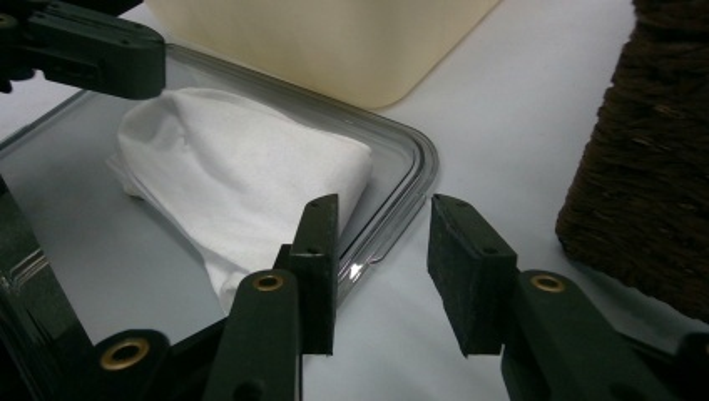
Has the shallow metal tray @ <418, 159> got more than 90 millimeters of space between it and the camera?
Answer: yes
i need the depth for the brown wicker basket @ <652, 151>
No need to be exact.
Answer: approximately 93 millimeters
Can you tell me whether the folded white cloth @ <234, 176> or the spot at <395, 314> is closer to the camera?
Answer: the spot at <395, 314>
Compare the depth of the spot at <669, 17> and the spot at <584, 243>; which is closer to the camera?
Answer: the spot at <669, 17>
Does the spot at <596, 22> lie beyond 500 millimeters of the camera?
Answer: no
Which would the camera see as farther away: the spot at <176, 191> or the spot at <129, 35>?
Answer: the spot at <176, 191>
